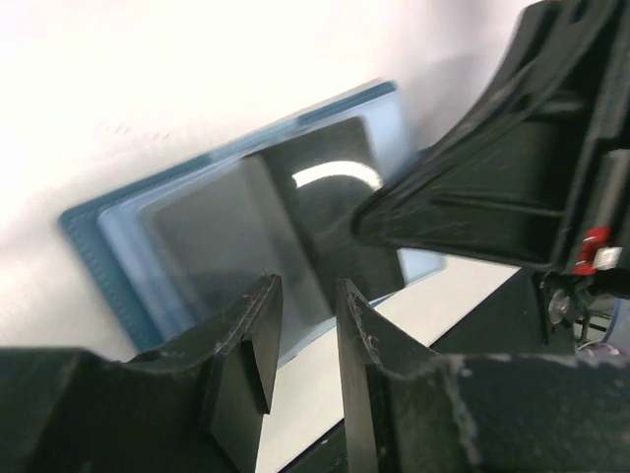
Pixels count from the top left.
### What is the depth value of pixel <360, 227>? Use centimetres.
about 17 centimeters

### What is the depth value of pixel <192, 50>? Use centimetres.
about 15 centimeters

### What is the depth value of pixel <238, 245>? Use centimetres.
about 16 centimeters

